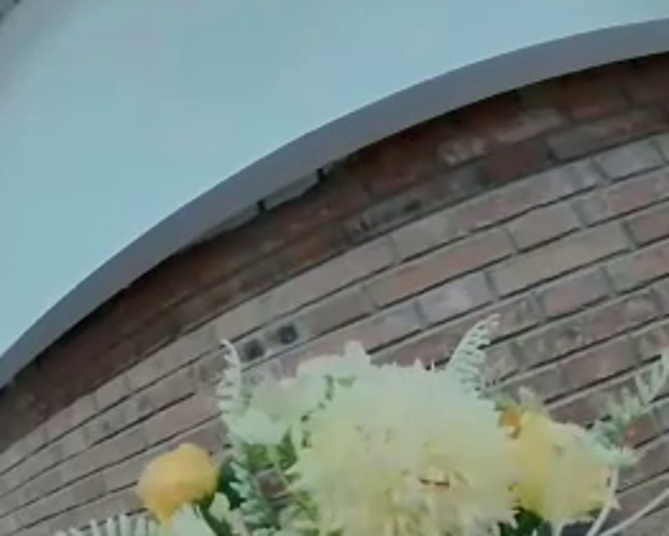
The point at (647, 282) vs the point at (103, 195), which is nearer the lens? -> The point at (647, 282)
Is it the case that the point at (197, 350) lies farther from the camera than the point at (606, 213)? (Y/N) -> Y
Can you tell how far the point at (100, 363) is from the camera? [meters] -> 0.807 m
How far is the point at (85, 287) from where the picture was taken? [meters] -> 0.704 m
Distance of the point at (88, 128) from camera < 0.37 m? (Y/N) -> N
